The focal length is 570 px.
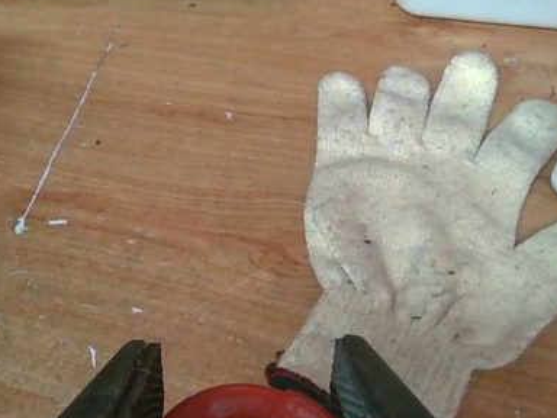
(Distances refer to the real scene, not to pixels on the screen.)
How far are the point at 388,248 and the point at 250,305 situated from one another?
6.6 centimetres

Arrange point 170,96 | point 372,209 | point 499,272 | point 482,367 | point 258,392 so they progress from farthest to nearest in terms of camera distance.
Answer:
point 170,96 → point 372,209 → point 499,272 → point 482,367 → point 258,392

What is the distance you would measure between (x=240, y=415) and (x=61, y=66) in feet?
1.072

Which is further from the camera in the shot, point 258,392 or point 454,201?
point 454,201

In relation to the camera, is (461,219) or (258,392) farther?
(461,219)

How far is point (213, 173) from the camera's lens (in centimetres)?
29.4

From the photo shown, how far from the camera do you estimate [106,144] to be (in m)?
0.309

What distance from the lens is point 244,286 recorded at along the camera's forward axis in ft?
0.834

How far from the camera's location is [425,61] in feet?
1.126

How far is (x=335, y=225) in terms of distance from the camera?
258 mm

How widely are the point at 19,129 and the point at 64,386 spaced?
16.3cm

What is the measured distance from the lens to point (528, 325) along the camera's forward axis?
228mm

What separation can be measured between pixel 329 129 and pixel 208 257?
9.6 centimetres

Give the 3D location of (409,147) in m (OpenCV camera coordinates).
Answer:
(0.067, -0.032, 0.293)

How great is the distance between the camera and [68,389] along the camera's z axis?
0.227 m

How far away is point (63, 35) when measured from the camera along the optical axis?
374mm

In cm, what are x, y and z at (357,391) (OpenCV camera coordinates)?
(1.0, 2.4, 7.6)

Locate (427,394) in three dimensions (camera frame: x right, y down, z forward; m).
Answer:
(0.055, 0.068, 0.216)

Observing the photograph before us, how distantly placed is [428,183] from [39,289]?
19.1cm

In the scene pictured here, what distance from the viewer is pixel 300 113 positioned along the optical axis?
0.319 m

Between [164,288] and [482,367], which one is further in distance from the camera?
[164,288]

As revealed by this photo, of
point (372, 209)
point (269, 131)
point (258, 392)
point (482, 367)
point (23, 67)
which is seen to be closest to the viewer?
point (258, 392)

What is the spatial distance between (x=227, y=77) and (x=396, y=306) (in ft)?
0.586
